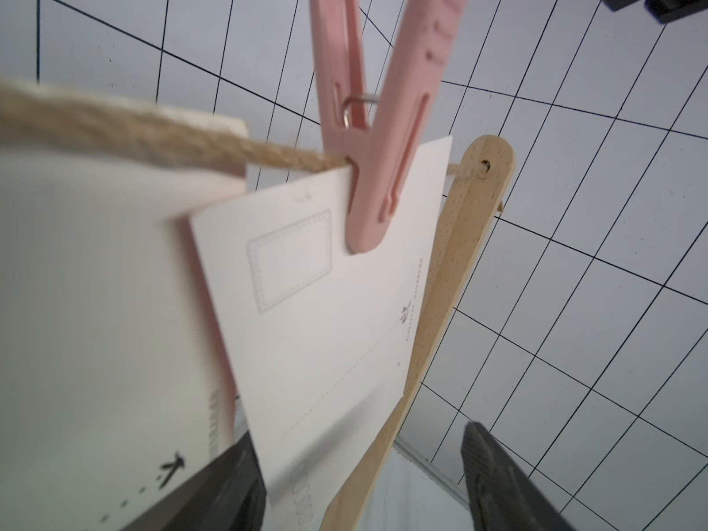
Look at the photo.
Who's farther from the camera here, the point at 656,37 or the point at 550,37? Reply in plain English.
The point at 550,37 is further.
Tell me the distance from the camera to the point at 611,159. Reply in plain English.
It's 393 mm away.
Tell me how far into the scene the point at 162,37 sits, measured from the camera. Reply in plain English.
I'd estimate 274 mm.
How far is the point at 483,352 from where the picture was taken? Reply in plain English.
Roughly 502 mm.
Work out how far the point at 612,203 is from the camera's viewpoint. Reply in plain English.
Close to 397 mm.
